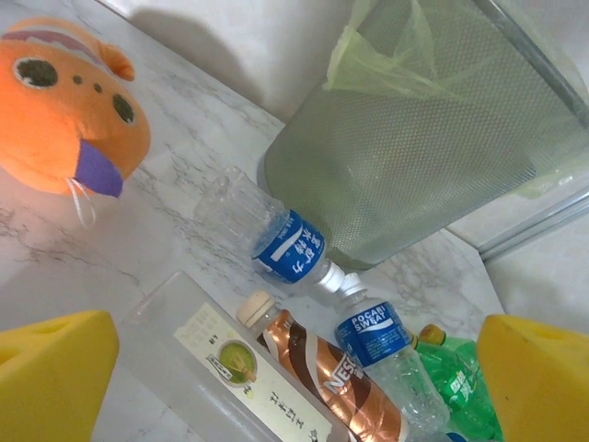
end effector to the Pocari Sweat bottle at pixel [371, 331] axial ... 18.0 centimeters
lateral correction for the orange plush toy ... Left
fingertip plane to the brown bottle at pixel [326, 370] ... 11.8 centimeters
L/R offset to the Pocari Sweat bottle at pixel [371, 331] ... Right by 7.1 centimeters
